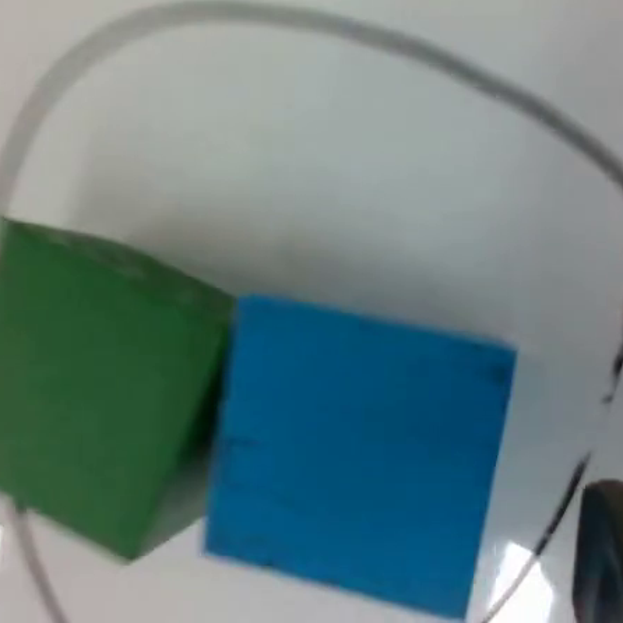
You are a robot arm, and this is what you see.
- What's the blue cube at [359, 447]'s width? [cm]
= 4.9
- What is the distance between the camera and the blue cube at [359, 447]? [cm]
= 15.1
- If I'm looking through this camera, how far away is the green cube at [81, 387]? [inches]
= 6.4
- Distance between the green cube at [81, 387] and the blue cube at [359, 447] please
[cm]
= 5.4
